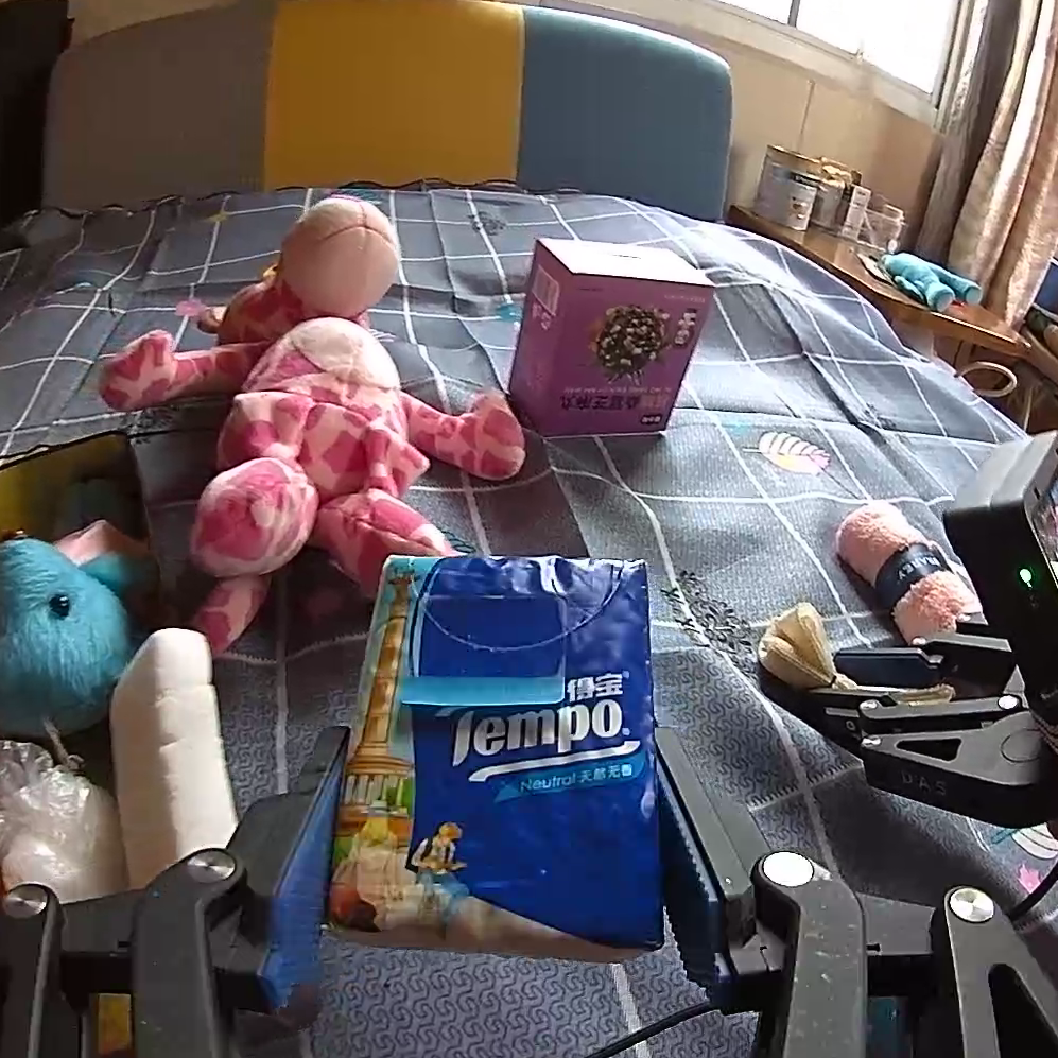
Looking from the camera, should the label 'the blue tissue pack at [498, 821] is on the left of the teal plush at [50, 649]' be rejected?
Answer:
Yes.
To stack the blue tissue pack at [498, 821] on top of the teal plush at [50, 649], which way across the picture must the blue tissue pack at [498, 821] be moved, right or left?
Answer:
Left.
Using a camera frame where z increases straight out from the lens, is the z value of the teal plush at [50, 649] smaller than that of the blue tissue pack at [498, 821]?
Answer:
No.
Does the teal plush at [50, 649] miss out on being the less distant of it and the blue tissue pack at [498, 821] from the lens?
Answer:
Yes.
